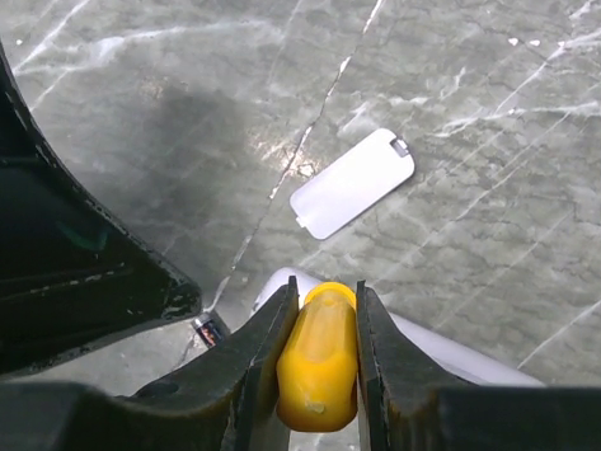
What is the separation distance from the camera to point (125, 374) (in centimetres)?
25.2

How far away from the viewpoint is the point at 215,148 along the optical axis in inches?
10.07

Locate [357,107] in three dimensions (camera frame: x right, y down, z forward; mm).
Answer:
(29, -59, 248)

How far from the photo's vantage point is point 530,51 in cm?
24.0

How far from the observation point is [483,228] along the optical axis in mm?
236

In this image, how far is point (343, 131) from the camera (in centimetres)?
24.8

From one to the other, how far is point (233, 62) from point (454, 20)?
0.11 m

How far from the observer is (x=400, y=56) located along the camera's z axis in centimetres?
24.8

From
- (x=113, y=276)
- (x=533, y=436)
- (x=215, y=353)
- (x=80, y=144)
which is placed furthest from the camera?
(x=80, y=144)

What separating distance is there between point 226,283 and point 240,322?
0.02m

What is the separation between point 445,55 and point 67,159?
198 mm

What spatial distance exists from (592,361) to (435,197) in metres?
0.11

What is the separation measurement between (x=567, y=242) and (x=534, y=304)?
0.112 feet

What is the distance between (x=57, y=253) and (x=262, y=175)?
0.366ft

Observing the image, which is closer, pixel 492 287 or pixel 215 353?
pixel 215 353

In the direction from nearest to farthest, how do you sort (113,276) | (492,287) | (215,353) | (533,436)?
1. (533,436)
2. (215,353)
3. (113,276)
4. (492,287)

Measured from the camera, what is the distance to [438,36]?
0.25 metres

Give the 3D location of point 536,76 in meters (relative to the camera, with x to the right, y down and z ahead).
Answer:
(0.117, -0.074, 0.239)

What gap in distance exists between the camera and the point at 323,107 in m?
0.25

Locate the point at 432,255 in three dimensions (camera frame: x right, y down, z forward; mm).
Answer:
(64, 15, 238)

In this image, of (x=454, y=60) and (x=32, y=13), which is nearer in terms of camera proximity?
(x=454, y=60)

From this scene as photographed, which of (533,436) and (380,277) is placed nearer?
(533,436)

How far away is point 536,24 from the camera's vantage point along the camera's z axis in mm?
241
